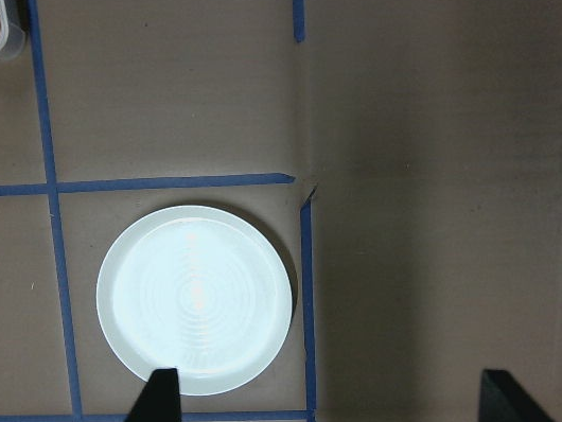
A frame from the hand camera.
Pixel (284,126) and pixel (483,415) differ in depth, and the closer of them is pixel (483,415).
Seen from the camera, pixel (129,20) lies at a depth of 43.9 centimetres.
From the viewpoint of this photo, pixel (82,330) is 48.1 centimetres away.
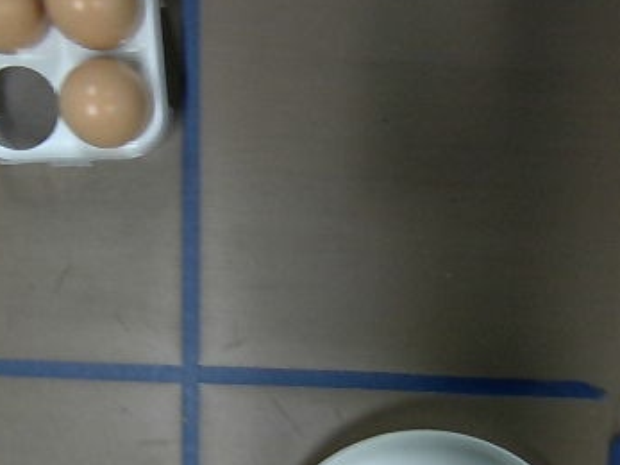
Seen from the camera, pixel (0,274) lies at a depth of 45.2 centimetres.
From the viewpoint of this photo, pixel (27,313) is 45.4 centimetres away.
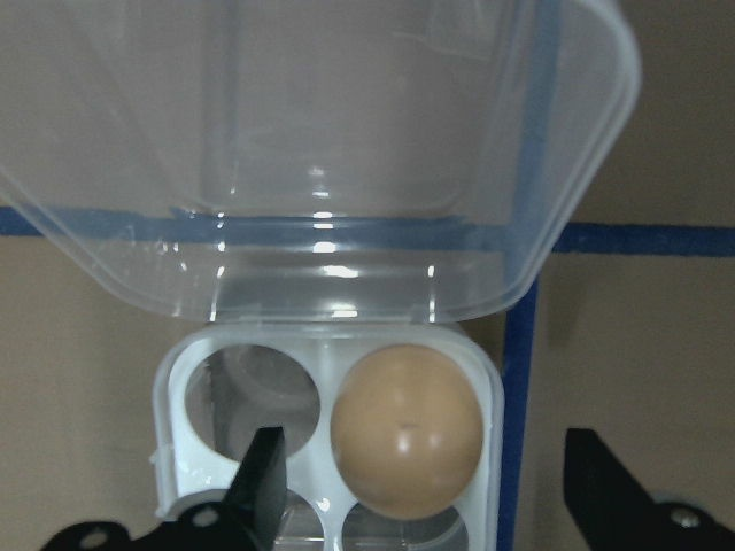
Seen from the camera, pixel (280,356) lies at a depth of 18.1 centimetres.
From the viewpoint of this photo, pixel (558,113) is 16.8 centimetres away.
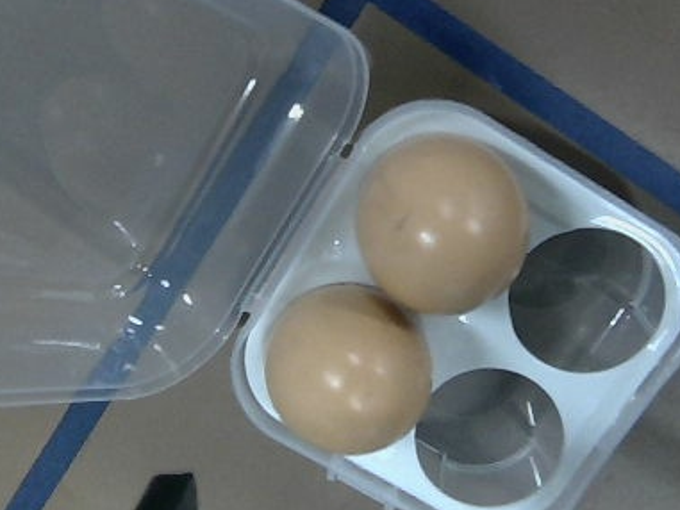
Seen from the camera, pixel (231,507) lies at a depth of 26.9 centimetres.
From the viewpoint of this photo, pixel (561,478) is 22.5 centimetres away.
